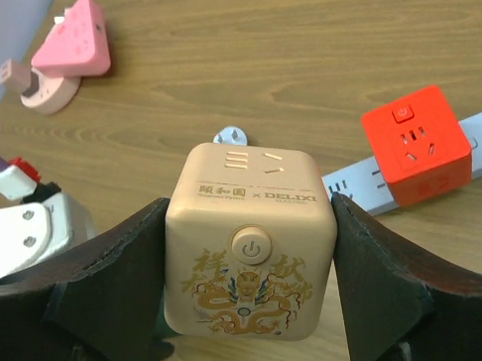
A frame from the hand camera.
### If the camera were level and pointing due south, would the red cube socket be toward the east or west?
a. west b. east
a.

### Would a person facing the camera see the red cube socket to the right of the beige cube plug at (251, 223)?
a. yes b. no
b.

